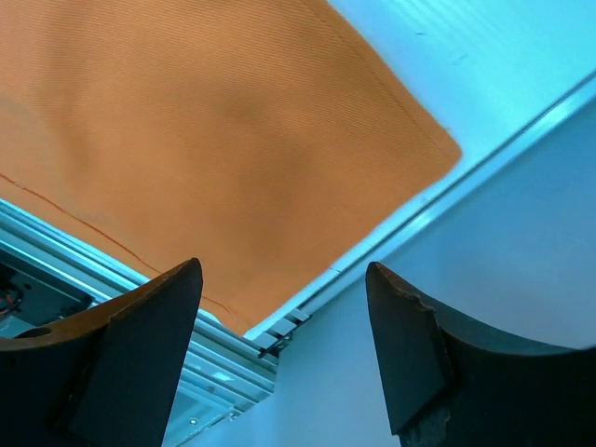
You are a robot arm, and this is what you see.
**Question:** Of the point at (x=85, y=411) and the orange cloth at (x=186, y=140), which has the smaller depth?
[A] the orange cloth at (x=186, y=140) [B] the point at (x=85, y=411)
**Answer:** [B] the point at (x=85, y=411)

**Question:** What's the depth to the point at (x=163, y=370)?
[A] 11 cm [B] 17 cm [C] 38 cm [D] 25 cm
**Answer:** [A] 11 cm

**Question:** Between the point at (x=493, y=88) and the point at (x=94, y=317), which is nearer the lens?
[A] the point at (x=94, y=317) [B] the point at (x=493, y=88)
**Answer:** [A] the point at (x=94, y=317)

**Question:** does the camera sit more than 10 cm from the point at (x=258, y=197)
[A] No [B] Yes
**Answer:** [B] Yes

**Question:** Looking at this photo, what's the depth of the point at (x=218, y=250)?
[A] 27 cm [B] 39 cm
**Answer:** [A] 27 cm

**Question:** how far is it the orange cloth at (x=186, y=140) to the point at (x=94, y=317)
[A] 15 cm [B] 8 cm
**Answer:** [A] 15 cm

